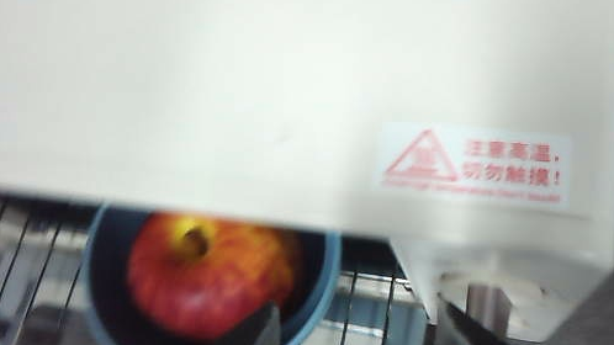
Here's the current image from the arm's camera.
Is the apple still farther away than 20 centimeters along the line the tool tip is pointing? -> Nope.
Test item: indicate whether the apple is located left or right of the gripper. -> left
